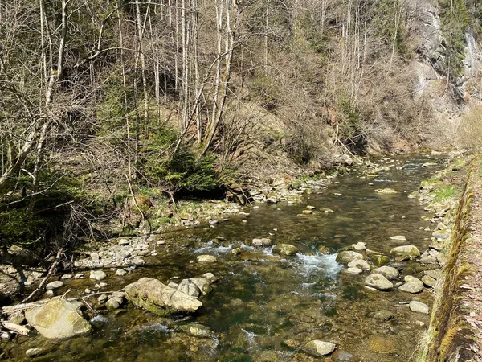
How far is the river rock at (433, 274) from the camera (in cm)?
637.1
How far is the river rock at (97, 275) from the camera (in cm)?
663.7
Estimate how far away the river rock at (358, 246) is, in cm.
797.3
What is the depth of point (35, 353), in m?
4.49
